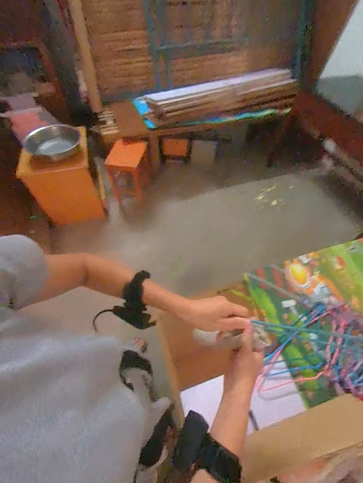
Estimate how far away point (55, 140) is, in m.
1.43
